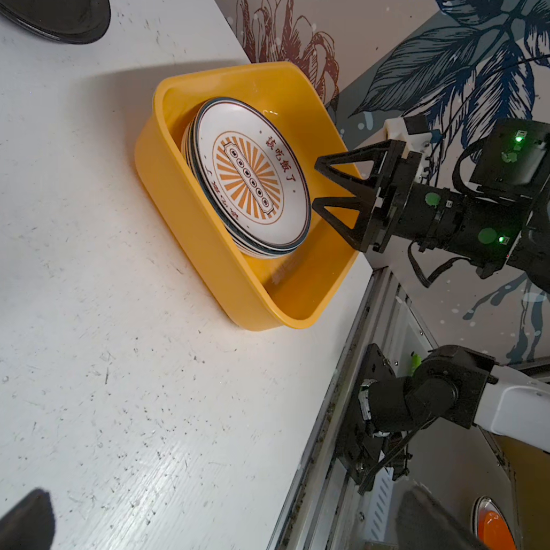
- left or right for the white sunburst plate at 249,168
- right
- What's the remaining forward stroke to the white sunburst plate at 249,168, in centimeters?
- roughly 38.1 centimeters
